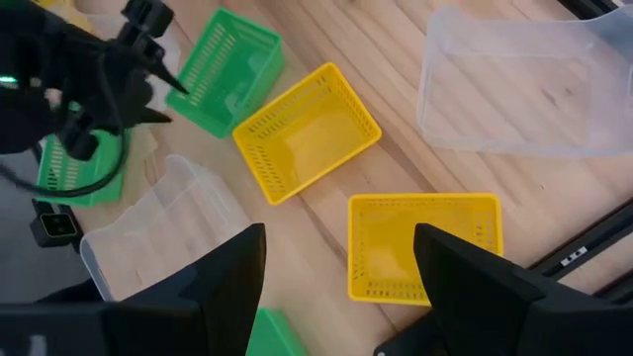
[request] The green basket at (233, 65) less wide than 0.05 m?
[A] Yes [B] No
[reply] B
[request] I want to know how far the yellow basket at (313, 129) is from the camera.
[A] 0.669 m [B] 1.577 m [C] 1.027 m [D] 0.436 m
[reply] D
